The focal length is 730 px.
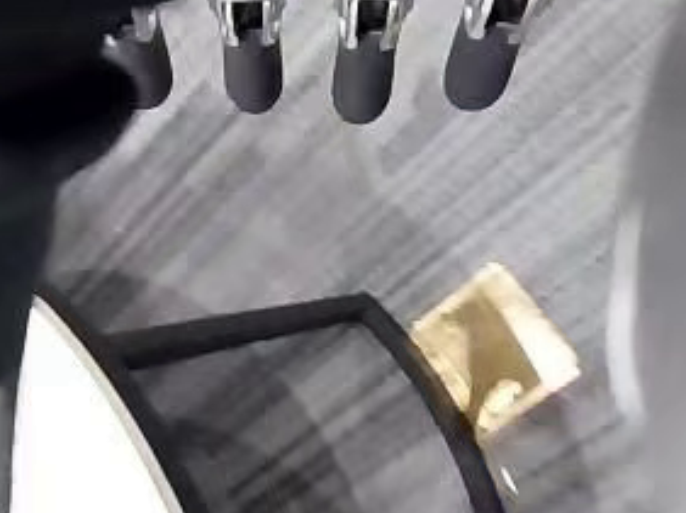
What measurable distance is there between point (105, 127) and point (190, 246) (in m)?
0.792

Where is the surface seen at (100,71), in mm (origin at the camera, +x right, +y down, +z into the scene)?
(-20, -16, 59)

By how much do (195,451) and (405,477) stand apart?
0.808ft

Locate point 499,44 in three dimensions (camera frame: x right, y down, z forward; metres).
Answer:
(0.031, -0.043, 0.153)

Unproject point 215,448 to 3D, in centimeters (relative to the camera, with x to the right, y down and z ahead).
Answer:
(-14.4, 21.4, 82.1)

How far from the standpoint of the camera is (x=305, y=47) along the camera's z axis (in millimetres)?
762

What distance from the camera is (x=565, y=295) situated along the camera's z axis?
66.0 centimetres

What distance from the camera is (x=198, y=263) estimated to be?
32.86 inches

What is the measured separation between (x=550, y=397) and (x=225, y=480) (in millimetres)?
363

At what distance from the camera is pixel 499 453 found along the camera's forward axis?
2.271 ft

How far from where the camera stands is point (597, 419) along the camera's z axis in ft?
2.150

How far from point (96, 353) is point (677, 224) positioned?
0.365 m

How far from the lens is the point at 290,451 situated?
0.781 meters

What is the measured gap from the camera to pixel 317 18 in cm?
75.3

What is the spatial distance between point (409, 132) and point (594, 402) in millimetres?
286

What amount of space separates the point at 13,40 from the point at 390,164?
0.682 m

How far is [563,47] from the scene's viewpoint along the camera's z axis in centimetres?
64.7

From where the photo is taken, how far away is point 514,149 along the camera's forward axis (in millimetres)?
672
